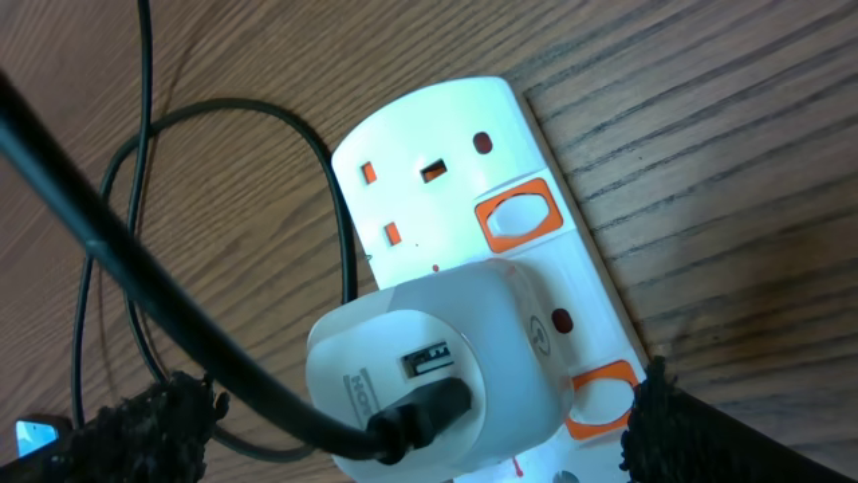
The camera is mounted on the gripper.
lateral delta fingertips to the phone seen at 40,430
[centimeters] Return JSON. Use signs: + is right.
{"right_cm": -28.2}
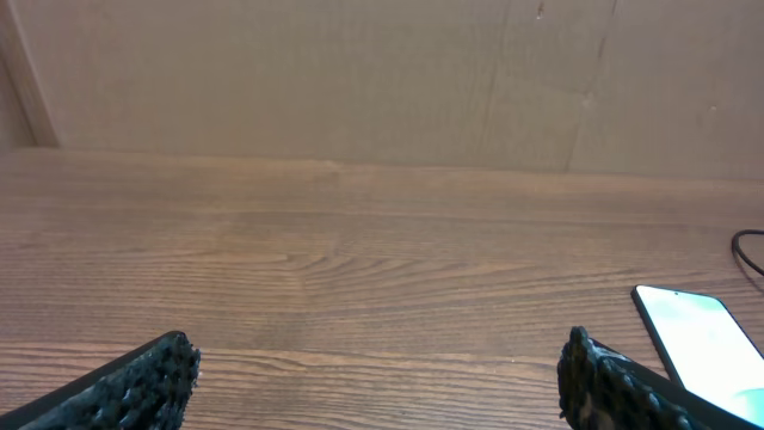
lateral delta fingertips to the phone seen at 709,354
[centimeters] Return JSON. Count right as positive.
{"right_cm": 26.0}
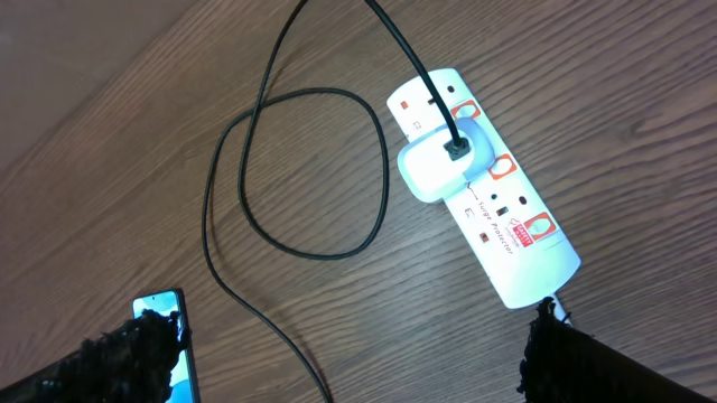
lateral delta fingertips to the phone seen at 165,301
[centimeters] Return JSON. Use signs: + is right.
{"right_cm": -22.3}
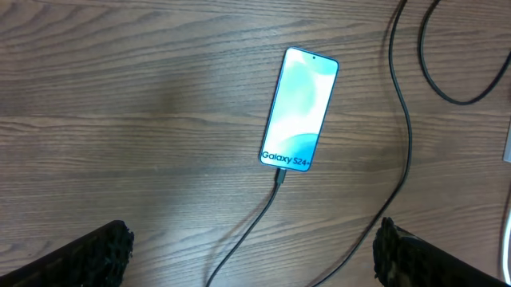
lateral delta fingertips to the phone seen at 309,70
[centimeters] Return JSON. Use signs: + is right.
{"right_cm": 6.9}
